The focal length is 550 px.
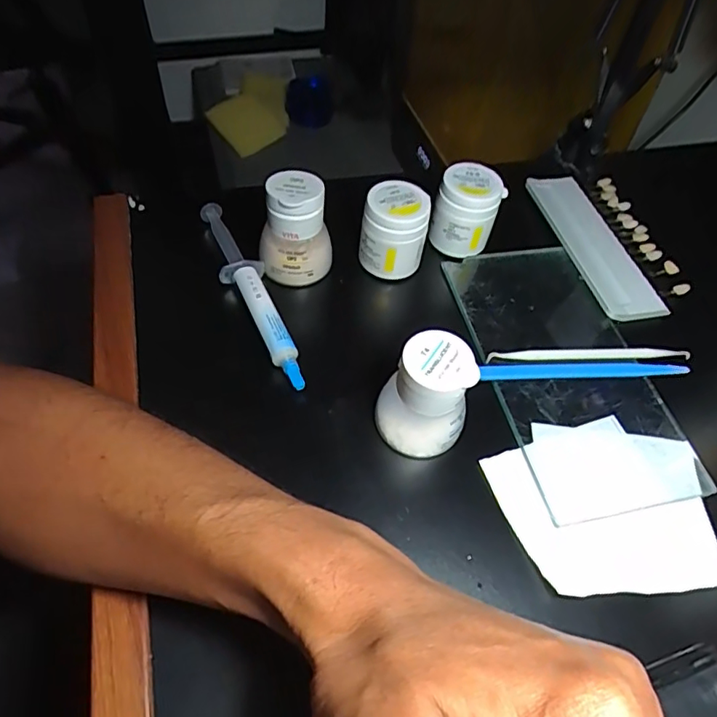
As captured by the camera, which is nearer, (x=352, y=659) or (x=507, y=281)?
(x=352, y=659)

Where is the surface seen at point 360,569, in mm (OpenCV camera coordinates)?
(1, 69, 180)

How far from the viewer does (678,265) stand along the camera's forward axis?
406 mm

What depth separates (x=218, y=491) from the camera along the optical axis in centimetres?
20.5

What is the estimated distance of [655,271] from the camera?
0.406 meters

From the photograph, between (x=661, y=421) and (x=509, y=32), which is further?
(x=509, y=32)

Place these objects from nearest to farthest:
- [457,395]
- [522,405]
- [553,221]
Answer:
[457,395] < [522,405] < [553,221]

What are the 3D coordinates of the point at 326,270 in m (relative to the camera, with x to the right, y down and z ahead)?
(-0.022, -0.061, 0.379)

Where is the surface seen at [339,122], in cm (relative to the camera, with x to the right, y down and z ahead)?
(-2.7, -34.8, 81.0)

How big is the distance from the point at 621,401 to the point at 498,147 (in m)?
0.392

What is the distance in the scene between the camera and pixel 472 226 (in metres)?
0.378

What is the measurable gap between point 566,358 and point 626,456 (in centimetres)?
6.8

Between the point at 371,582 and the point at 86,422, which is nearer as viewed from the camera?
the point at 371,582

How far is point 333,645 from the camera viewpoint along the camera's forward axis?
0.543 feet

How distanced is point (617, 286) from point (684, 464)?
0.135 metres

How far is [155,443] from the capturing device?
0.730 ft

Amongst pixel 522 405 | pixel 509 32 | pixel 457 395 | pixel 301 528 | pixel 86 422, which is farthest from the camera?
pixel 509 32

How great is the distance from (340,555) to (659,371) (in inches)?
10.53

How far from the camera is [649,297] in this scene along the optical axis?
1.268 ft

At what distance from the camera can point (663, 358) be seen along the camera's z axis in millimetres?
356

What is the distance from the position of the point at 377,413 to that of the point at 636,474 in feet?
0.497

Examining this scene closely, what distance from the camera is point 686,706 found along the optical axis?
23.8cm

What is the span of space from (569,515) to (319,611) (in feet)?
0.584
